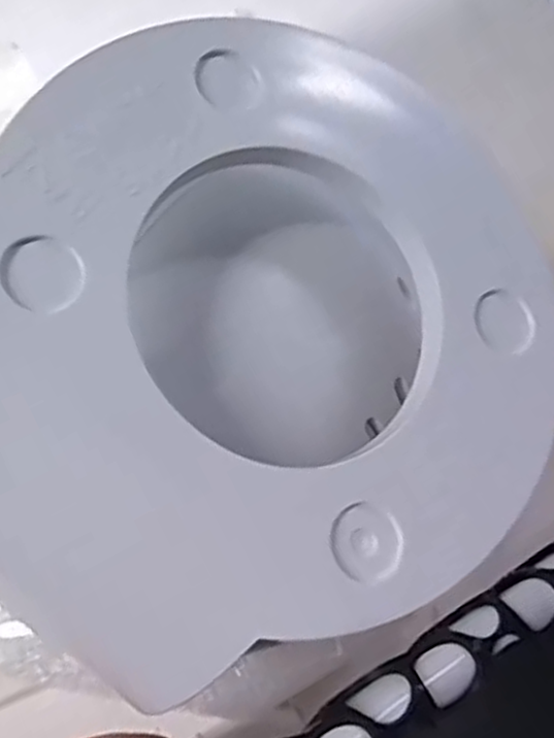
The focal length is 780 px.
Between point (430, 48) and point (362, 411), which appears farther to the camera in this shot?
point (430, 48)

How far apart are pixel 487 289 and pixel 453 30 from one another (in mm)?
217

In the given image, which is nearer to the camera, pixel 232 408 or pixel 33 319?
pixel 33 319

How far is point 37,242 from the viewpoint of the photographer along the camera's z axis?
0.342 ft

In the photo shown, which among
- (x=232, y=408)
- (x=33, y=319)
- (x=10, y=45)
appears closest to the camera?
(x=33, y=319)

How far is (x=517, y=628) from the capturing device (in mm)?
130

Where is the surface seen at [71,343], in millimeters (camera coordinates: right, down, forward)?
(-28, -4, 103)

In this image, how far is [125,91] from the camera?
112 mm

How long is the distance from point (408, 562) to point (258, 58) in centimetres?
8.1

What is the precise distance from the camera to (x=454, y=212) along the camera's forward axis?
0.128 meters

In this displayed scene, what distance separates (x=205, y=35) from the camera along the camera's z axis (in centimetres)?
11.9

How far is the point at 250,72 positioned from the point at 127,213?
0.107 feet

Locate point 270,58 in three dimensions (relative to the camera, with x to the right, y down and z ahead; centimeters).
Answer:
(-0.1, -5.0, 12.3)

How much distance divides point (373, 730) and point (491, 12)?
281 mm

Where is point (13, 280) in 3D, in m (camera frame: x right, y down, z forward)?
(-0.035, -0.012, 0.102)

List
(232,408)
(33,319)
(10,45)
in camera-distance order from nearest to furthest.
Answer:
(33,319)
(232,408)
(10,45)

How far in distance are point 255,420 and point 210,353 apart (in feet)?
0.043

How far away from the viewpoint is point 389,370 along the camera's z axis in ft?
0.443

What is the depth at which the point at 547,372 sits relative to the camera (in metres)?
0.127

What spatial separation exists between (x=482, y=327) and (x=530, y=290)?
0.012 metres

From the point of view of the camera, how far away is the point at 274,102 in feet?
0.399

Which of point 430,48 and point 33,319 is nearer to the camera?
point 33,319

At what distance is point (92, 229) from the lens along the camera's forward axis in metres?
0.107
